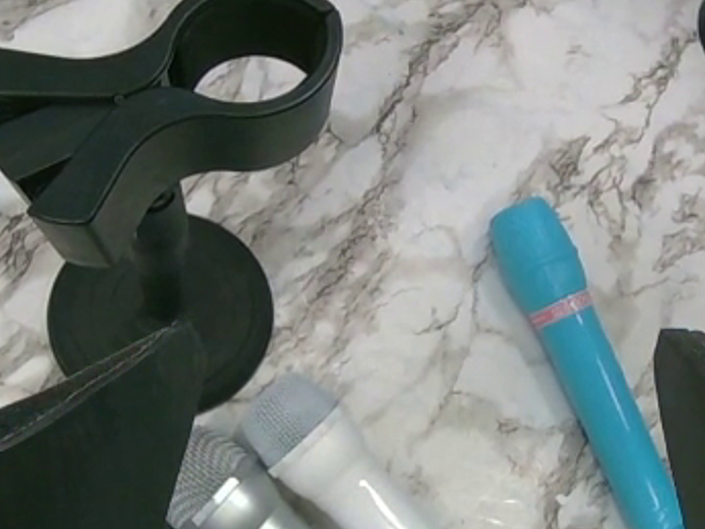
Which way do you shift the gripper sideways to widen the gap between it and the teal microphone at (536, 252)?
Left
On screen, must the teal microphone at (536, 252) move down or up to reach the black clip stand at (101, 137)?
Up
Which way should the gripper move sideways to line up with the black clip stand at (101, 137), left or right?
Left
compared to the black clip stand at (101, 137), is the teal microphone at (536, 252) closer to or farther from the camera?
Farther
